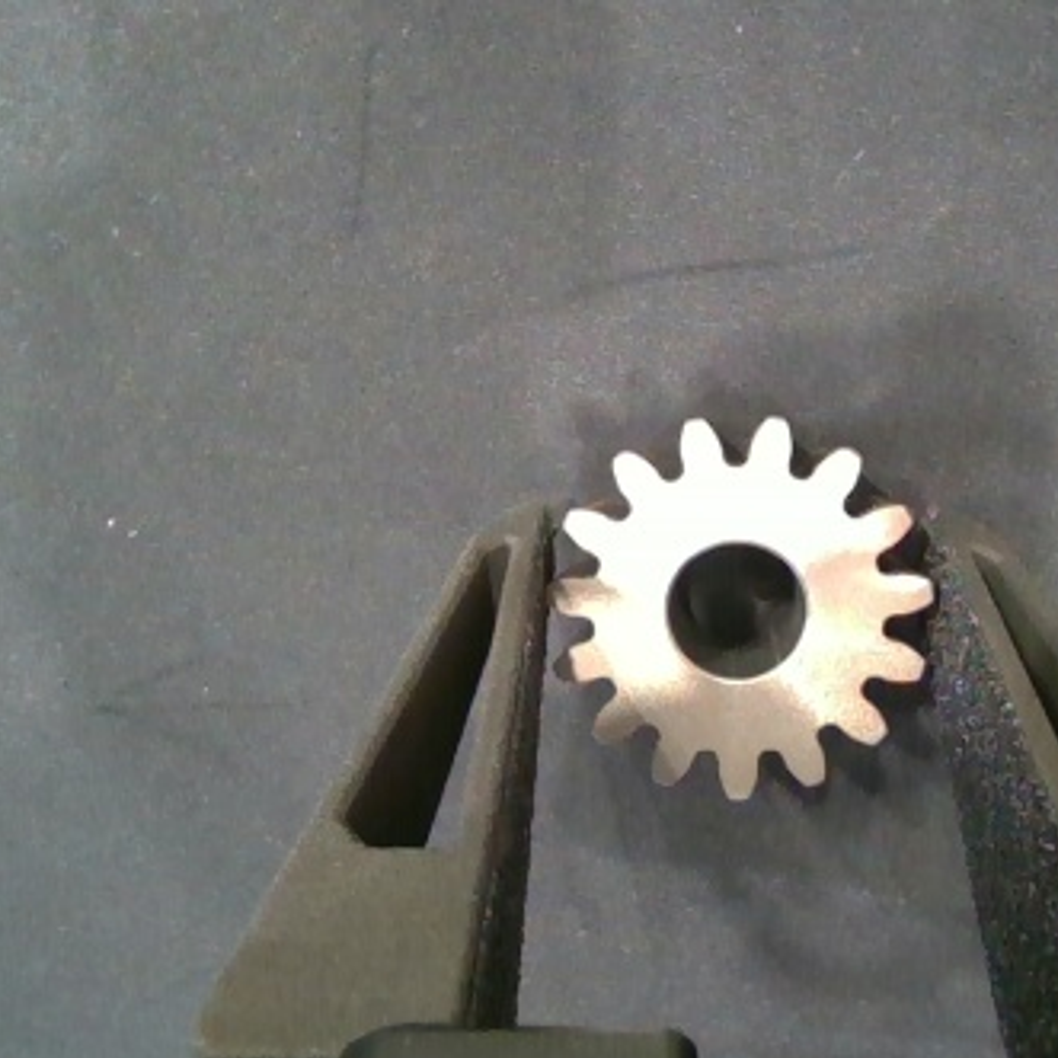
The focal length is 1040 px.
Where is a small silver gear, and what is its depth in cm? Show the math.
Pixel: (743, 602)
Edge pixels: (744, 465), (744, 797)
Apparent size = 797 − 465 = 332 px
True size ≈ 3.8 cm
Distance = focal length × true size ÷ apparent size = 1040 × 3.8 ÷ 332 = 11.9 cm
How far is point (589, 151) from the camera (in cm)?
12.8
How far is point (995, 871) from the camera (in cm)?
9.6
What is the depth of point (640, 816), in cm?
14.1
